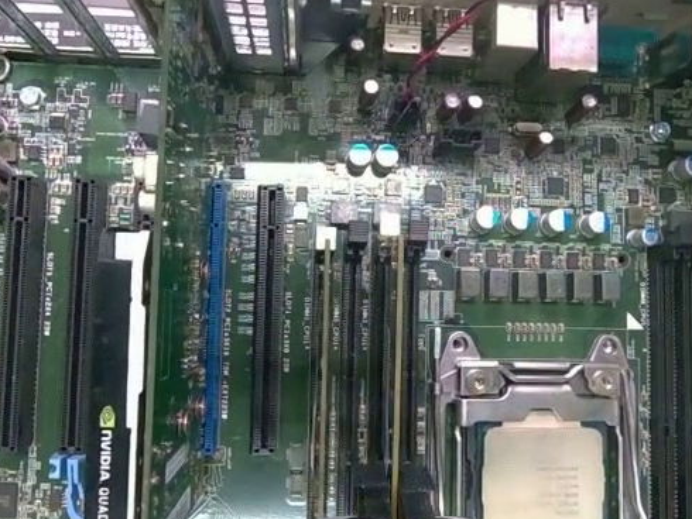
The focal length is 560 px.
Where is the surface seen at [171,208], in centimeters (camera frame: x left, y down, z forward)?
(4.1, -1.2, 13.3)

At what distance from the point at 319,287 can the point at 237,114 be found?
0.223 feet

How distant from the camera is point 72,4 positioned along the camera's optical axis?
164mm

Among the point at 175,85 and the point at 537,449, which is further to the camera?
the point at 537,449

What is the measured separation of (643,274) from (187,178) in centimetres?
16.5

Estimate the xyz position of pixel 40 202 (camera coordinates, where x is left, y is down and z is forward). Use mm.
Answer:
(103, -19, 190)

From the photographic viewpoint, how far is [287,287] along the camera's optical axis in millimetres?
195

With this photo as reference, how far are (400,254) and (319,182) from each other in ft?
0.138

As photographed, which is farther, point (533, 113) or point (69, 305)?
point (533, 113)

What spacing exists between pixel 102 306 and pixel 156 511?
0.048 meters

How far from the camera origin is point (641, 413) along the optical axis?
7.90 inches

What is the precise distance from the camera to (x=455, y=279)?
200 mm

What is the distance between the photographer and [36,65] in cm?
19.8

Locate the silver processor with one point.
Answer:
(548,477)

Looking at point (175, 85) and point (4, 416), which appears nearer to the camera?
point (175, 85)

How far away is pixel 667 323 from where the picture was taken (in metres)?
0.202

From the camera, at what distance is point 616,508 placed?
0.628 feet

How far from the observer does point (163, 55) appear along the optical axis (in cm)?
12.9
